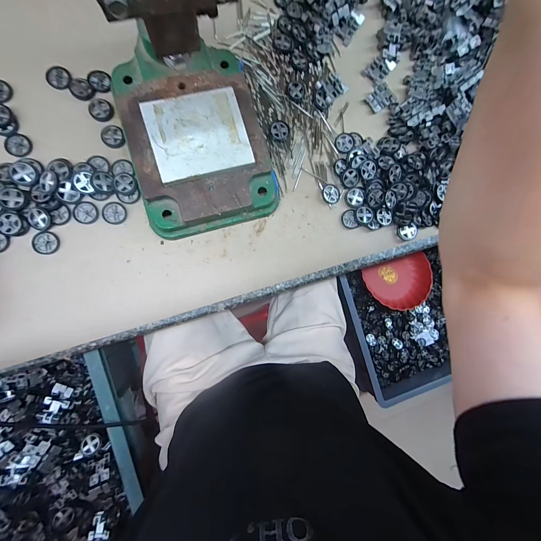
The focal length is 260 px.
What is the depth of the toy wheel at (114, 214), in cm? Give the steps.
Endpoints: (101, 213), (127, 213)
True size ~ 3.2 cm
Apparent size = 127 - 101 = 26 px
Distance from the camera = focal length * true size / apparent size = 260 * 3.2 / 26 = 32.0 cm
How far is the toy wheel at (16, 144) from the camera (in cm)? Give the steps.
Endpoints: (3, 145), (33, 145)
True size ~ 3.5 cm
Apparent size = 33 - 3 = 30 px
Distance from the camera = focal length * true size / apparent size = 260 * 3.5 / 30 = 30.3 cm
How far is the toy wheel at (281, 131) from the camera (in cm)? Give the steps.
Endpoints: (279, 120), (279, 142)
True size ~ 3.0 cm
Apparent size = 142 - 120 = 22 px
Distance from the camera = focal length * true size / apparent size = 260 * 3.0 / 22 = 35.5 cm
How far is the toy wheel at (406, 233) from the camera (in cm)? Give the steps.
Endpoints: (396, 232), (417, 232)
True size ~ 3.1 cm
Apparent size = 417 - 396 = 21 px
Distance from the camera = focal length * true size / apparent size = 260 * 3.1 / 21 = 38.4 cm
